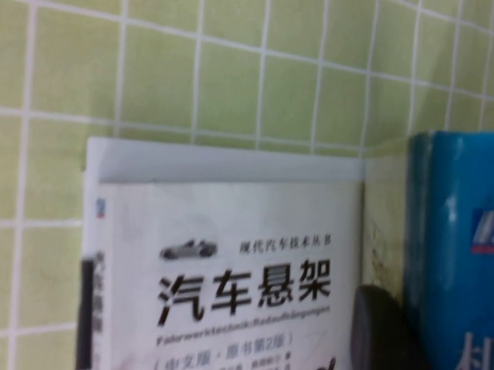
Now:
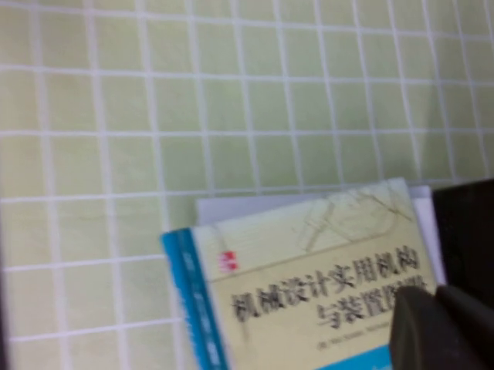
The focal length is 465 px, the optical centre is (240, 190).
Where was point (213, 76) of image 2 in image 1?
out of view
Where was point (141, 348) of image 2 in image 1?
out of view
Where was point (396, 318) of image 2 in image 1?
on the gripper
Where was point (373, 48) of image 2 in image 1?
out of view
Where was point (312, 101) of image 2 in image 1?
[299, 6]
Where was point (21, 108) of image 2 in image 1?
out of view
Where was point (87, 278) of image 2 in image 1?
out of view
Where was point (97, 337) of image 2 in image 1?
out of view
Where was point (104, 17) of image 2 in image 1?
out of view
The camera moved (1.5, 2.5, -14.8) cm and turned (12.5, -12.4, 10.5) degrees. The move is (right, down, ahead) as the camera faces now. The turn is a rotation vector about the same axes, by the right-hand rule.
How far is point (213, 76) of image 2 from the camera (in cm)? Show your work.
In image 1: out of view, so can't triangulate
Depth ≈ 41.4 cm
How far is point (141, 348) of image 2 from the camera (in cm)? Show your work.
In image 1: out of view, so can't triangulate
Depth ≈ 35.9 cm
